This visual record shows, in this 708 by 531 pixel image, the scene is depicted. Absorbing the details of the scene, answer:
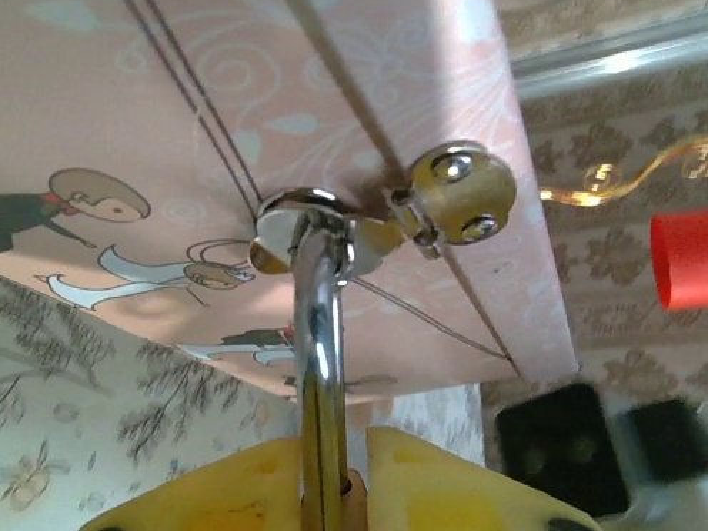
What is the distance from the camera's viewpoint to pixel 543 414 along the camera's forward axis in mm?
190

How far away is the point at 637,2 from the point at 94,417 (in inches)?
28.69

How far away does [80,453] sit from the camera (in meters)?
0.128

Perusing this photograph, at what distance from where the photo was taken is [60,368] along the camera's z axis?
125 mm

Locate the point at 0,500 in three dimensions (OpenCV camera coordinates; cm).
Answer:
(-7.2, 4.8, 10.9)

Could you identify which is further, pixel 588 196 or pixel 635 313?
pixel 635 313

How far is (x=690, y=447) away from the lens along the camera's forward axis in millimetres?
171

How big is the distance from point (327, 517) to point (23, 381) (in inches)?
3.23

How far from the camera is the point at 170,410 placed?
6.25 inches

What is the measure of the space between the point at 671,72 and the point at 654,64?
2.2 cm

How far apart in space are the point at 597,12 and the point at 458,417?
501 mm

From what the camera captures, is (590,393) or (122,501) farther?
(590,393)

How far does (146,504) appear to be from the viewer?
68mm

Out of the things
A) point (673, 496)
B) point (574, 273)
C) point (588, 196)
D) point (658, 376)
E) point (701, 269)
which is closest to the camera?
point (673, 496)

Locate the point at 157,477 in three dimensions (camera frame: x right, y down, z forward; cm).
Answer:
(-5.4, 5.8, 15.1)

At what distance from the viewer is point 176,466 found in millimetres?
158

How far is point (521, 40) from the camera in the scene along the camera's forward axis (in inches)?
27.77
